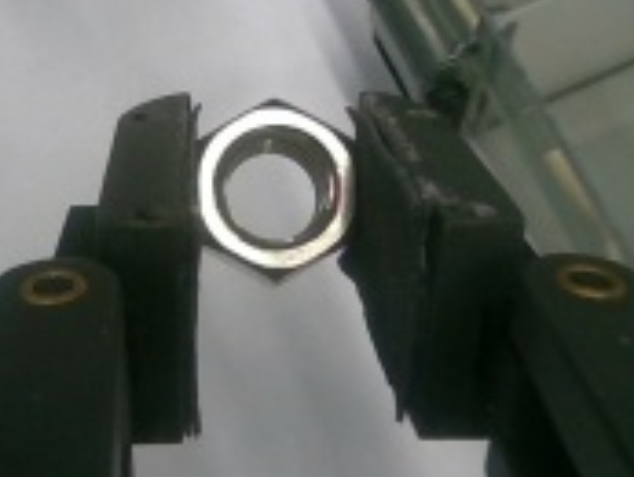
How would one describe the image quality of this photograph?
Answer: The image is somewhat soft and grainy, with limited fine detail.
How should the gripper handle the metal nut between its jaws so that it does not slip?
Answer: It should keep the jaws pressed firmly and evenly against opposite sides of the nut.
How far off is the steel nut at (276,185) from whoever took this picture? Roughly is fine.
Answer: 16 cm
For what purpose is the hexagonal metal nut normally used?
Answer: Fastening onto a threaded bolt
